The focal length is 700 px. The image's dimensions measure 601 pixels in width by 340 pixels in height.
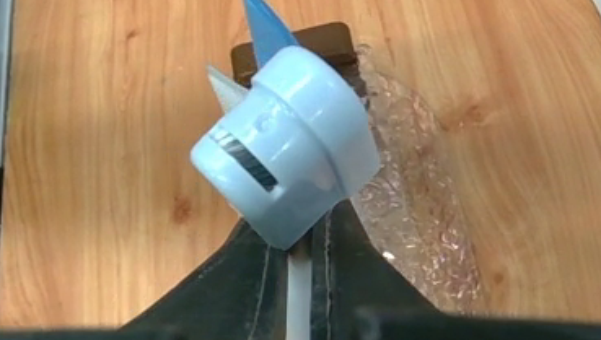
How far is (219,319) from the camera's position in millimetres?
82

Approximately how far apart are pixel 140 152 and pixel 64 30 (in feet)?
0.38

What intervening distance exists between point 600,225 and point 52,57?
13.85 inches

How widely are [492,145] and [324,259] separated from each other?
11.72 inches

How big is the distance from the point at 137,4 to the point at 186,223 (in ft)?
0.54

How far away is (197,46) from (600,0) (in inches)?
9.61

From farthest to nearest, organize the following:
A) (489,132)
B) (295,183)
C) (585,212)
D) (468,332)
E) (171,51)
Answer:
(171,51) > (489,132) > (585,212) > (295,183) > (468,332)

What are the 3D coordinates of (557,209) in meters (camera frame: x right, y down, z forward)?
(0.133, 0.020, 0.364)

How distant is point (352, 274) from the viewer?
0.324ft

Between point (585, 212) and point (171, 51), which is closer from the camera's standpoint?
point (585, 212)

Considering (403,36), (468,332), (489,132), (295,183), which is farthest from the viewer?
(403,36)

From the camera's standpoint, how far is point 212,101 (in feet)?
1.41

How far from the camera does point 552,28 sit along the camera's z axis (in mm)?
401

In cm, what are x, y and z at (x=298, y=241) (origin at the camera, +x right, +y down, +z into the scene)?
(0.0, 1.1, 10.8)

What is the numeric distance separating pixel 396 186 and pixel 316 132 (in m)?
0.30

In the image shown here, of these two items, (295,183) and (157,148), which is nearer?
(295,183)

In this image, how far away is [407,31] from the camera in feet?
1.37

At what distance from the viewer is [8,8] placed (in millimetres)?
489

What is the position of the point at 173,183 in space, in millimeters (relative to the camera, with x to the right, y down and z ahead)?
(-75, 7, 413)

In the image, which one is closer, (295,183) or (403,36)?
(295,183)

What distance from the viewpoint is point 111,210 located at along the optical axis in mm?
415

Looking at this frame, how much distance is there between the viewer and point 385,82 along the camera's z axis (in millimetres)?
408

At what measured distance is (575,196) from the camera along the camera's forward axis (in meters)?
0.36
